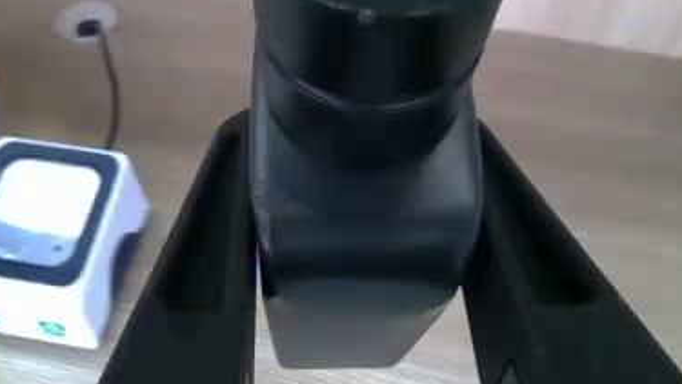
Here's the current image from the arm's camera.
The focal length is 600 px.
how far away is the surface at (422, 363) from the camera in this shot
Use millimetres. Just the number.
391
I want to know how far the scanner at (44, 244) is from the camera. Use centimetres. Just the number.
35
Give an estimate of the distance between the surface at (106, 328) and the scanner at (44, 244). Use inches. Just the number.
3
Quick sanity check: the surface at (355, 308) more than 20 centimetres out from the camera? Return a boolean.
False
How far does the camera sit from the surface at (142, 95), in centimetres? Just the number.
50
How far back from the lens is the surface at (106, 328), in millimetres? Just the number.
383
